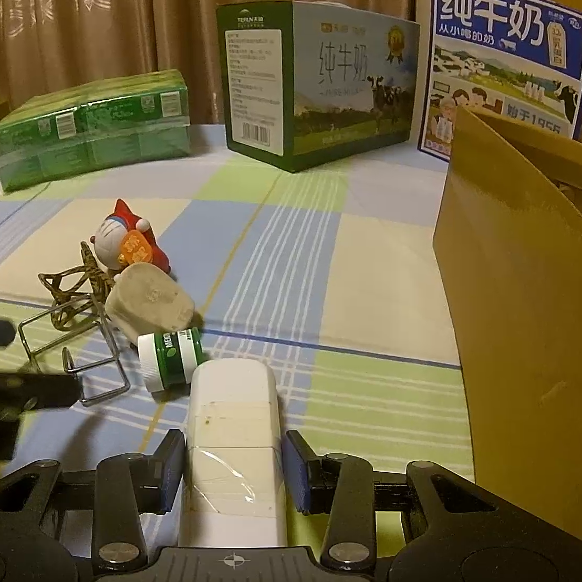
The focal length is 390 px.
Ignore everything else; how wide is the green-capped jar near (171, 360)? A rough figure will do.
3 centimeters
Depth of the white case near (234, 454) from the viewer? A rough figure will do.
14 centimeters
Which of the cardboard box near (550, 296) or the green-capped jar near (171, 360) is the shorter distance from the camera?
the cardboard box
